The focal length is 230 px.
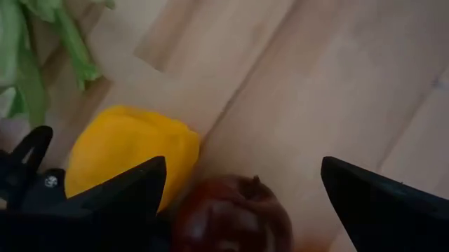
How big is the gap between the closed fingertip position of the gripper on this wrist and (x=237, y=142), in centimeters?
8.1

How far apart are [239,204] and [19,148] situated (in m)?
0.175

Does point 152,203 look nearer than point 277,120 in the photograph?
Yes

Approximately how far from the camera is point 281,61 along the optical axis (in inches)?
7.49

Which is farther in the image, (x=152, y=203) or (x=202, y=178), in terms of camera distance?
(x=202, y=178)

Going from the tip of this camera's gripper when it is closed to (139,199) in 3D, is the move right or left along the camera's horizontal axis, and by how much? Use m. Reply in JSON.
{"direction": "left", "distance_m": 0.041}

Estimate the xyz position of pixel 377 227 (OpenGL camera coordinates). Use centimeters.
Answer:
(4.9, -3.2, -7.3)

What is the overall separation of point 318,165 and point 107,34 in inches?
8.23

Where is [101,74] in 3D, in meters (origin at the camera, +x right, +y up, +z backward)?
(-0.104, 0.045, -0.188)

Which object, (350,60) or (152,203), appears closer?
(152,203)

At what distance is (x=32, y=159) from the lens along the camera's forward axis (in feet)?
0.572

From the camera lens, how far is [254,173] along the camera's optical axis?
191 mm

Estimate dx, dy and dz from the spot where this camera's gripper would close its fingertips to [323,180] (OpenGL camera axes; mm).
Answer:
(35, -5, 5)

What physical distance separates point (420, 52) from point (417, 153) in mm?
87

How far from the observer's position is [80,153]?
12.2 centimetres

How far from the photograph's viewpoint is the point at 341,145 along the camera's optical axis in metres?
0.192

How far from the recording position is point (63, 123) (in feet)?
0.617

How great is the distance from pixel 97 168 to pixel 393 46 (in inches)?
9.53

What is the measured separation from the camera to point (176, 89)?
18.9 centimetres

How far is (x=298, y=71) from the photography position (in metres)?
0.191

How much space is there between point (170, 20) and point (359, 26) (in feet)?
0.525

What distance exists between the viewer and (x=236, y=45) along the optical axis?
189mm

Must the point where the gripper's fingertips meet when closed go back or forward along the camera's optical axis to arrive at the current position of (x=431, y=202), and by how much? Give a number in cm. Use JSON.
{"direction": "back", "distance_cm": 4.6}

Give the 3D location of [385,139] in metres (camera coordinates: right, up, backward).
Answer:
(0.137, -0.010, -0.193)

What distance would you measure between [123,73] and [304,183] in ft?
0.585
